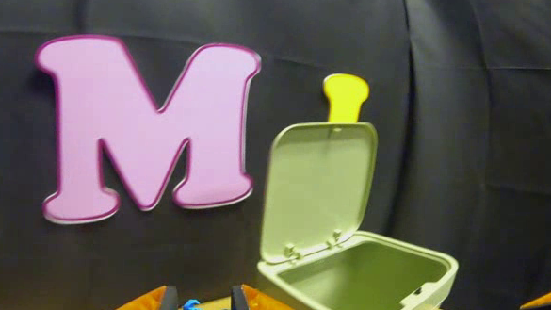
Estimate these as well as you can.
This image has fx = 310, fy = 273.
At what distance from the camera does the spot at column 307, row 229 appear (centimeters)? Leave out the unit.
38.3

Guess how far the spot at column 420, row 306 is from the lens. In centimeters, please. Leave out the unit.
25.2

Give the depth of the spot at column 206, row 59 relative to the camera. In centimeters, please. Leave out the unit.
45.5

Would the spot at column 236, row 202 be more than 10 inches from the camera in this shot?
yes

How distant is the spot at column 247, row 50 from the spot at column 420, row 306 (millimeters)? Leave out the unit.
500

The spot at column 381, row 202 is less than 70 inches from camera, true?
yes

